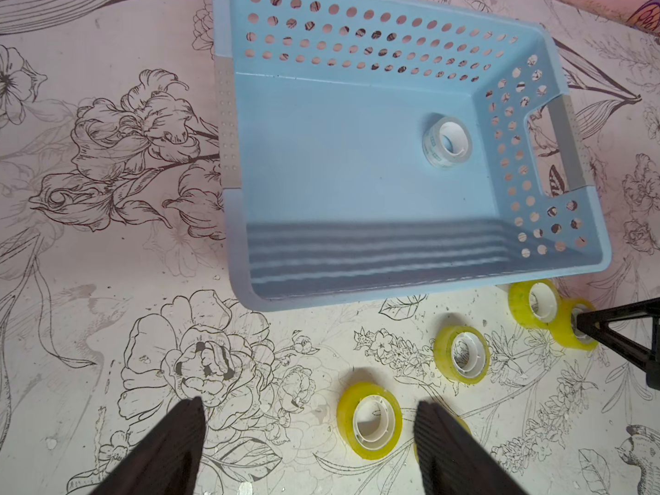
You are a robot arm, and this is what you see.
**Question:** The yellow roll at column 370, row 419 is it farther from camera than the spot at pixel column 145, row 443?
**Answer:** yes

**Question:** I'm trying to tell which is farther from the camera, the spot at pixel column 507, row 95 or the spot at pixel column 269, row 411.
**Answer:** the spot at pixel column 507, row 95

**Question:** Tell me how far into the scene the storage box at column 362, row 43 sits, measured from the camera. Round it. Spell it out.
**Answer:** twenty-six centimetres

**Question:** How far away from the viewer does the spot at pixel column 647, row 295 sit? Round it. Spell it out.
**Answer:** thirty-nine centimetres

